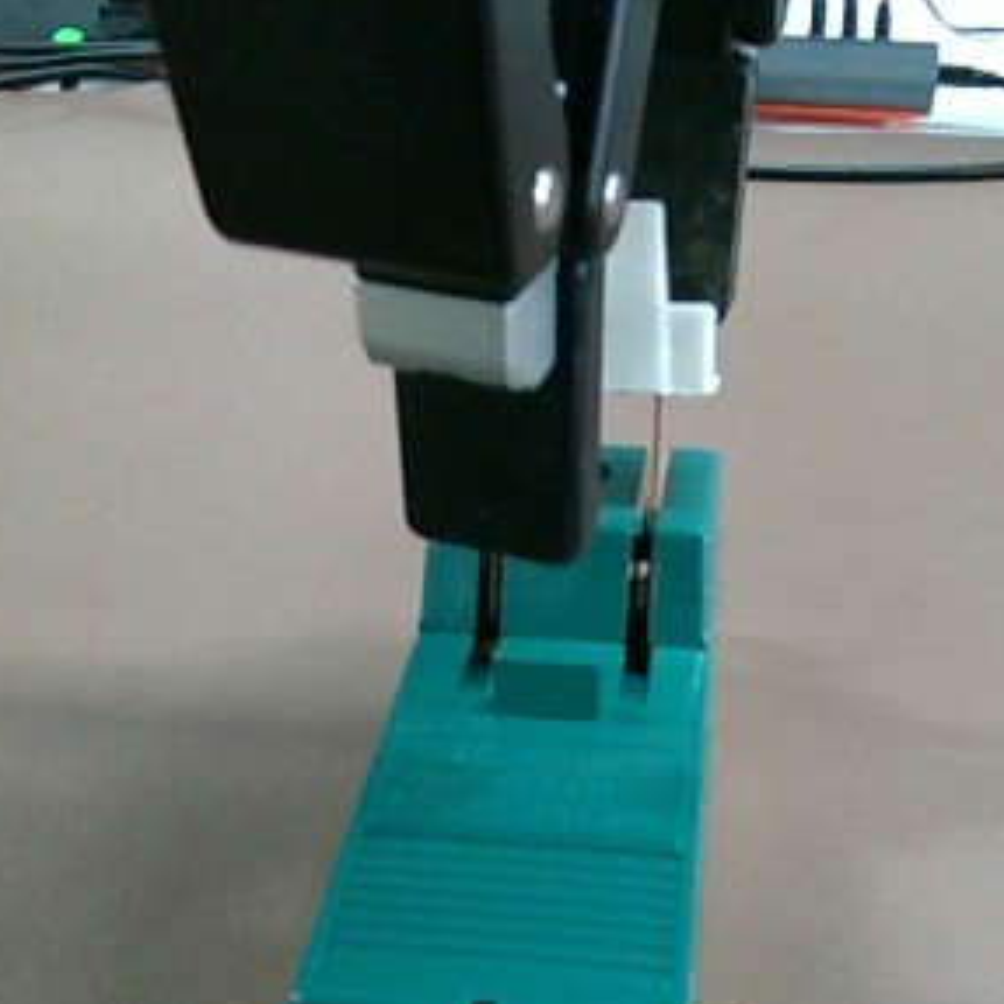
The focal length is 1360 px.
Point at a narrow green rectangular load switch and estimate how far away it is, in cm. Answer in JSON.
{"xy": [495, 988], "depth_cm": 14.6}
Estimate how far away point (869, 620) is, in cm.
26.0
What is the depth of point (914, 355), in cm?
37.3
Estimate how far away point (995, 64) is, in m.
0.716
